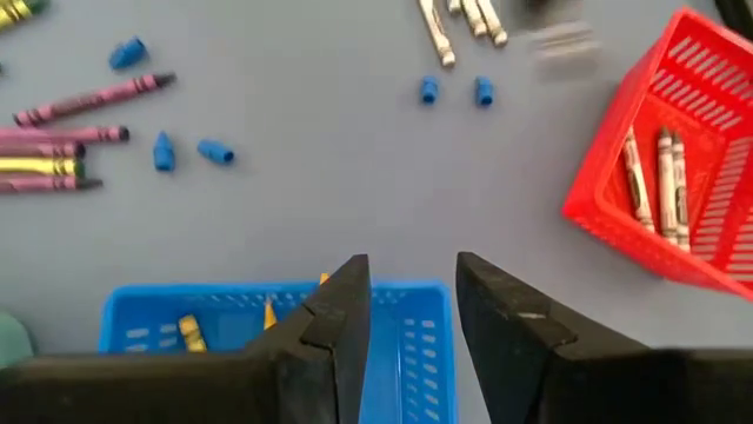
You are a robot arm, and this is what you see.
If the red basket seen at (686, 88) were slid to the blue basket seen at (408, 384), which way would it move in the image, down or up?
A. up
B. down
B.
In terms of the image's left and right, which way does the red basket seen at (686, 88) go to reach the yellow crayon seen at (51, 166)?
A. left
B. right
A.
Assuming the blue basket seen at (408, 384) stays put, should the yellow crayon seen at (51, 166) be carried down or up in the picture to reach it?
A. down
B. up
A.
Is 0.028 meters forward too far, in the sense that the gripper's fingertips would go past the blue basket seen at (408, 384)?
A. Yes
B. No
B.
